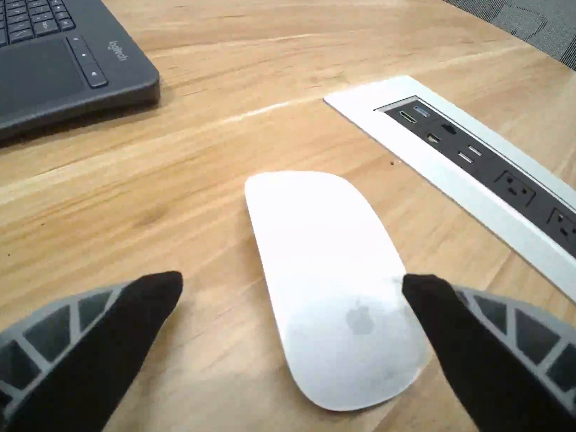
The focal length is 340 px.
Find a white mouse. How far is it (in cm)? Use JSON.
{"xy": [354, 343], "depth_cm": 11.7}
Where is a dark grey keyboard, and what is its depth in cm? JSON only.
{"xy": [6, 4], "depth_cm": 24.1}
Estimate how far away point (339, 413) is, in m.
0.109
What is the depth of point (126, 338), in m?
0.083
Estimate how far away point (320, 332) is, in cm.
11.7
